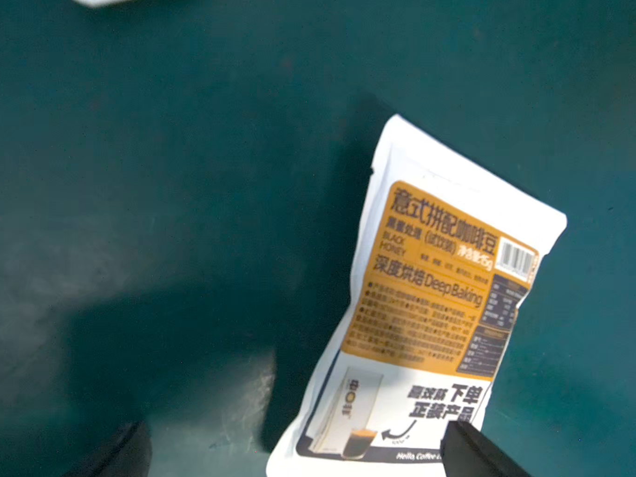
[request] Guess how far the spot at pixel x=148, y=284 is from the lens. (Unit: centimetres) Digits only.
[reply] 8.9
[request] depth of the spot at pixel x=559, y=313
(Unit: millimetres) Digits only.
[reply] 160
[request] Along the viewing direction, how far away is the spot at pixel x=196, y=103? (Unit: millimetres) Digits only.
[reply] 85
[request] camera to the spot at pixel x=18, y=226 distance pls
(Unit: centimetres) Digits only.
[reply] 7.6
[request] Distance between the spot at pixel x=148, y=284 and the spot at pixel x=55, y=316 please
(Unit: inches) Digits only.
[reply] 1.0
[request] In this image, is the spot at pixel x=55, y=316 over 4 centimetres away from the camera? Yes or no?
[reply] Yes.
